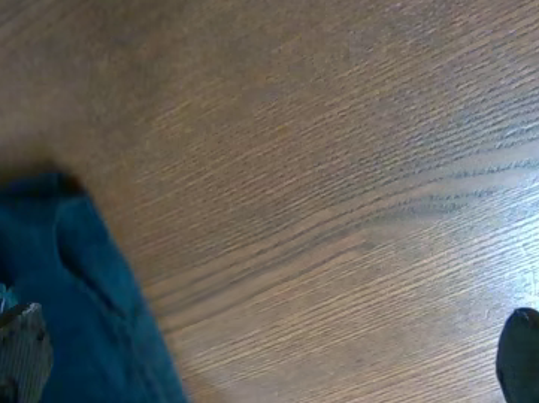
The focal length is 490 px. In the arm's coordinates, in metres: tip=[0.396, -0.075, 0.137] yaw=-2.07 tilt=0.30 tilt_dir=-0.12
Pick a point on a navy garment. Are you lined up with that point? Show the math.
Navy garment: at (20, 238)
Going straight down, the gripper lands at: (309, 179)
Error right in the image ~ -0.155 m
Error up in the image ~ -0.037 m
Image right, in the arm's axes = (cos(yaw), sin(yaw)) = (cos(-2.07), sin(-2.07)) = (-0.479, -0.878)
Image up, in the arm's axes = (-sin(yaw), cos(yaw)) = (0.878, -0.479)
Move = error right * image right + error up * image up = -0.155 * (-0.479, -0.878) + (-0.037) * (0.878, -0.479) = (0.042, 0.154) m
Target = tip + move = (0.396, -0.075) + (0.042, 0.154) = (0.438, 0.079) m
Length of the move = sqrt(0.042**2 + 0.154**2) = 0.160 m
Lined up (within 0.02 m)? 0.160 >= 0.02, so no
